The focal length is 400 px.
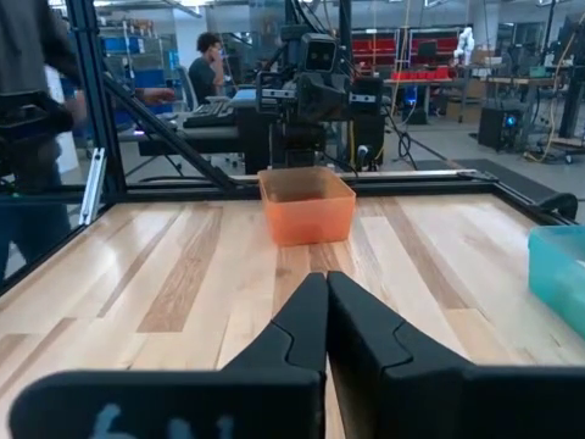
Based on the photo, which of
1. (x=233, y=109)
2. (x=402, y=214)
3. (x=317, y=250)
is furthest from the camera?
(x=233, y=109)

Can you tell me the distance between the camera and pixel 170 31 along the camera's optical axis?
13.311 feet

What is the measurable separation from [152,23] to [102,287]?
433.5 cm

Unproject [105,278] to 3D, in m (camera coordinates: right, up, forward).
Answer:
(-0.233, -0.074, 0.486)

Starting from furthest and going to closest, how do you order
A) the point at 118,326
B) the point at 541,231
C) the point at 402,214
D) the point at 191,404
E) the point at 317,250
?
the point at 402,214
the point at 317,250
the point at 541,231
the point at 118,326
the point at 191,404

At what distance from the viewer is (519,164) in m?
3.848

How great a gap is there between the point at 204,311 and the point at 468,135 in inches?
199.29

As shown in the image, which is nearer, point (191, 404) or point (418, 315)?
point (191, 404)

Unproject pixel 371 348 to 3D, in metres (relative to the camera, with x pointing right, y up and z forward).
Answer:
(0.013, -0.021, 0.064)

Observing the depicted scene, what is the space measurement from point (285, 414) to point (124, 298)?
0.455 meters

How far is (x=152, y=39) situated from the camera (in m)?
4.097

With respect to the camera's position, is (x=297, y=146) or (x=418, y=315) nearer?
(x=418, y=315)

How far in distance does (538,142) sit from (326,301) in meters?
4.888

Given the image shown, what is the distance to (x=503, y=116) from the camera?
4.111m

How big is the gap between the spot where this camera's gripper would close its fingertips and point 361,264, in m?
0.408

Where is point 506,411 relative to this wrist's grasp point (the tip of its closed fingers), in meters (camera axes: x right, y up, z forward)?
(0.011, 0.002, -0.073)

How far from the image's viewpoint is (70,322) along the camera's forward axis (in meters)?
0.401

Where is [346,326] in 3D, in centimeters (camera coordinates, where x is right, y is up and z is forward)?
(1.0, -2.1, 7.6)

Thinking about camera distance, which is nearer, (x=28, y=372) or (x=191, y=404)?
(x=191, y=404)

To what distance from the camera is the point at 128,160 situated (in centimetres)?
76.5

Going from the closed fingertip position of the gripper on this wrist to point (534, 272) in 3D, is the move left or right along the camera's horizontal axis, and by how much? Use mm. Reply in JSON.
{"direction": "right", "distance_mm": 253}

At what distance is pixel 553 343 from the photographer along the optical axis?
1.170 ft

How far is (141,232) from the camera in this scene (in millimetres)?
622

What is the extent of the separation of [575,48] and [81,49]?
467.7cm

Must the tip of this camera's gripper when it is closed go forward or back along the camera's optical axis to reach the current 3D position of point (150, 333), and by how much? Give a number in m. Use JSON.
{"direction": "forward", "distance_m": 0.274}

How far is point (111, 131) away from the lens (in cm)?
71.1

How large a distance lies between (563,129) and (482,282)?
4548mm
